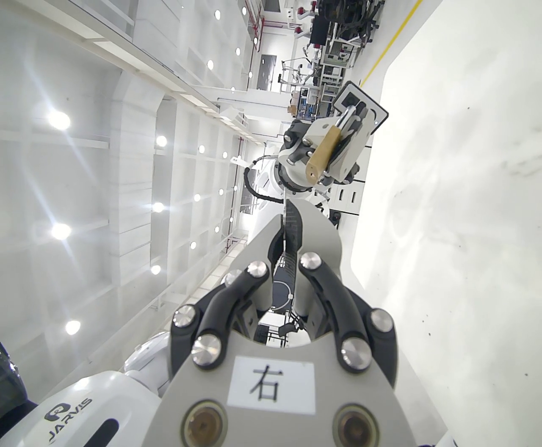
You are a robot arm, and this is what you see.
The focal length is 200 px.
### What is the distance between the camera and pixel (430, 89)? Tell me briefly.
In camera coordinates, pixel (430, 89) has a depth of 32.6 centimeters.

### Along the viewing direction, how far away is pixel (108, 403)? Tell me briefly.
By my estimate, pixel (108, 403) is 27.5 centimeters from the camera.

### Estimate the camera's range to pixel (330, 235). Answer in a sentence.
The distance between the camera and pixel (330, 235) comes out to 10.0 centimeters.

